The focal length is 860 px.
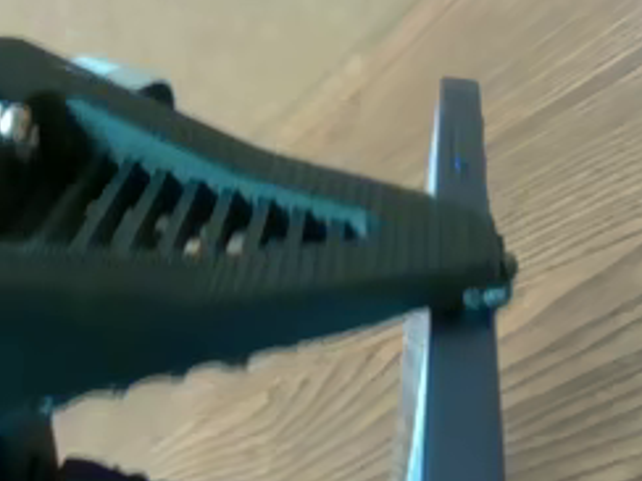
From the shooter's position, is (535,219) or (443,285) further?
(535,219)

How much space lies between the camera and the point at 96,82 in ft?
0.367

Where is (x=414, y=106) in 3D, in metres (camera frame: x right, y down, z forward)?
(0.053, -0.075, 0.490)

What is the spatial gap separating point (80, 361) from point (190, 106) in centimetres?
62.4

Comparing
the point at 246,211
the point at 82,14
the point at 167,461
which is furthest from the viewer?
the point at 82,14

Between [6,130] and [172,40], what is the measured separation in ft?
1.823

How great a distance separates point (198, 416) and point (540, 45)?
0.317 m

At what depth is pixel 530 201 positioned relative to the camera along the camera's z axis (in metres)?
0.358

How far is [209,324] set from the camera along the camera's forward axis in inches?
3.23

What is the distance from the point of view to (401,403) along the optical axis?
0.372m

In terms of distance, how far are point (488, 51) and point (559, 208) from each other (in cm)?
13.7

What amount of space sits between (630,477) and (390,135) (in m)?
0.286

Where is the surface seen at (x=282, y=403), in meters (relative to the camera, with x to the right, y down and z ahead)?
(-0.020, 0.090, 0.465)

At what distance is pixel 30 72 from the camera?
4.32 inches

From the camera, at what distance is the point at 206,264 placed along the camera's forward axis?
0.083m

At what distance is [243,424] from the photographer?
0.495 meters

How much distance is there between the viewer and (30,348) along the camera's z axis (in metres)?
0.079

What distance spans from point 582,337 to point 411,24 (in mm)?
302

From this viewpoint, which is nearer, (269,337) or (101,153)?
(269,337)

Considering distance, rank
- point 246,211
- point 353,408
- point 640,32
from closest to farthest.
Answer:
point 246,211 < point 640,32 < point 353,408

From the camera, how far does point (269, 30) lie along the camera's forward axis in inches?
23.92

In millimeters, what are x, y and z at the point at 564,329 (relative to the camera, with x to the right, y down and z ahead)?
(89, 33, 306)

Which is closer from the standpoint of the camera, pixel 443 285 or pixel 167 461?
pixel 443 285
